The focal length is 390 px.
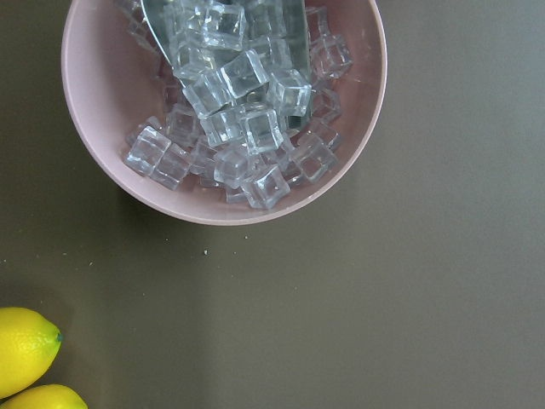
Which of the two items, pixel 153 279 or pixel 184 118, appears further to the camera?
pixel 153 279

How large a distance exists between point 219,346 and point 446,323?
203mm

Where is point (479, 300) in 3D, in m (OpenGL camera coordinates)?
(0.183, -0.087, -0.351)

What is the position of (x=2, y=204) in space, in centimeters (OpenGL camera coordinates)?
(-23.3, -0.1, -33.6)

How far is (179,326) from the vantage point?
0.344 meters

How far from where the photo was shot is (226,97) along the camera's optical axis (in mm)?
251

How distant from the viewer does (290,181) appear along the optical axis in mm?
274

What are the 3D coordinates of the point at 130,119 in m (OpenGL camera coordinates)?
(-0.107, 0.062, -0.294)

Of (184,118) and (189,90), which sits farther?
(184,118)

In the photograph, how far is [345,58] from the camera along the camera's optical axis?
285mm

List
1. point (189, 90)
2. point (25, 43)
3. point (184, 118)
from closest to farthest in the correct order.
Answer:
point (189, 90) < point (184, 118) < point (25, 43)

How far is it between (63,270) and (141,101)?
162mm

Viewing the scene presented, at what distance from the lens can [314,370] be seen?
1.144ft

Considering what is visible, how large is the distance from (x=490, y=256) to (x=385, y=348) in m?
0.124

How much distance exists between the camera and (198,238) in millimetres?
342

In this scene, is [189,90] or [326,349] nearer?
[189,90]

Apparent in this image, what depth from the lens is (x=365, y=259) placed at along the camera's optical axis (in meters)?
0.347

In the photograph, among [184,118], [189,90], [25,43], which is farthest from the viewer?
[25,43]

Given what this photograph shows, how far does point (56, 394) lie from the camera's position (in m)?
0.307

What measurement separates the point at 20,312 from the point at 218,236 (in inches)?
6.53

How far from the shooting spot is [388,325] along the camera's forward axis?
1.146ft

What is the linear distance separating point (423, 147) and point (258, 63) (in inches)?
6.94

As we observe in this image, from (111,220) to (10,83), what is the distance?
144 mm
